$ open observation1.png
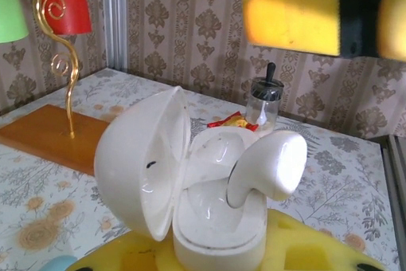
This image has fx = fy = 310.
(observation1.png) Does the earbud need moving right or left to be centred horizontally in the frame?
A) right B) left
B)
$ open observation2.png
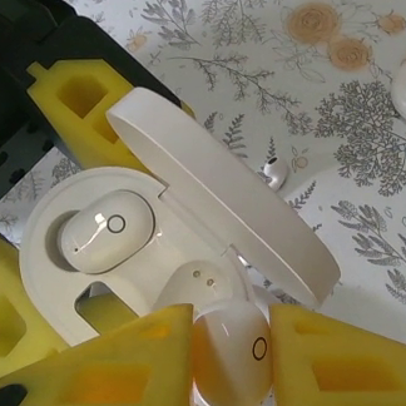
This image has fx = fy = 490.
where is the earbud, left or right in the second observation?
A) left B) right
A)
